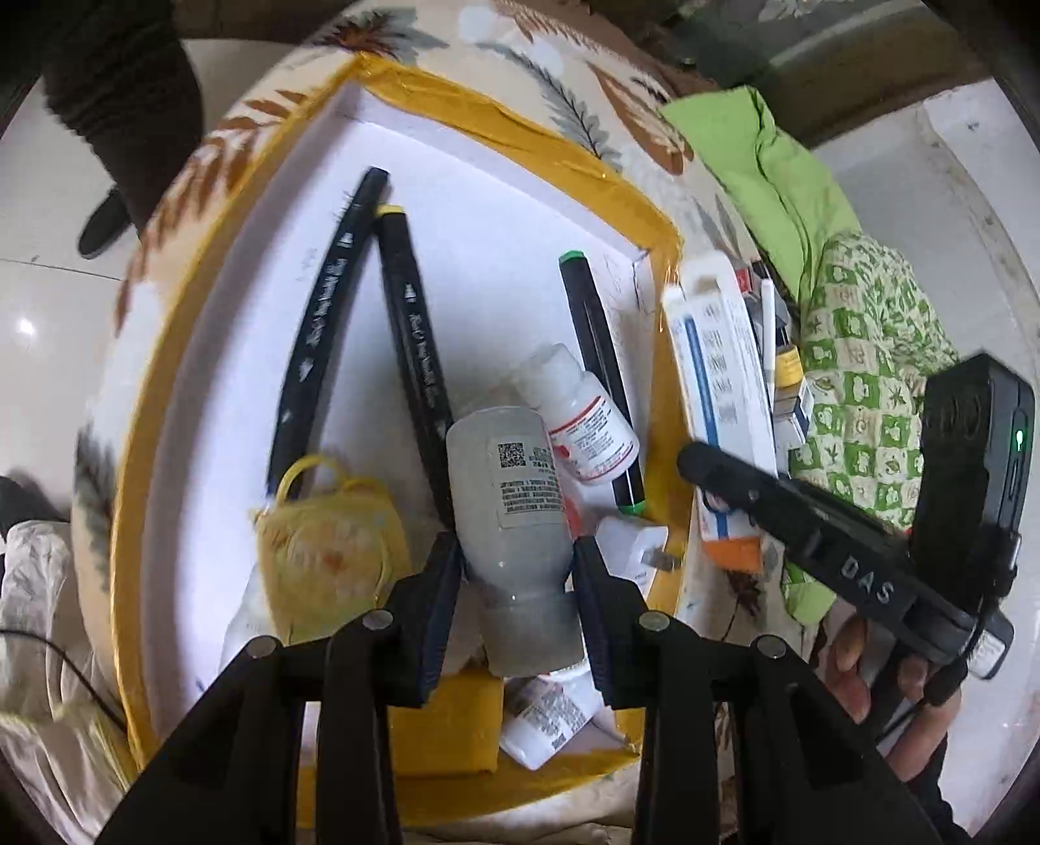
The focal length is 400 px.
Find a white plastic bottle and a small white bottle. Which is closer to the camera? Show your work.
White plastic bottle: pixel (511, 520), depth ≈ 10.7 cm
Small white bottle: pixel (593, 438), depth ≈ 16.5 cm
Compare the depths: 10.7 < 16.5
Closer: white plastic bottle
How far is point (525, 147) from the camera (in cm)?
17.6
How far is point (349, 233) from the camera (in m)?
0.135
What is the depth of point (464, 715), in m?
0.124
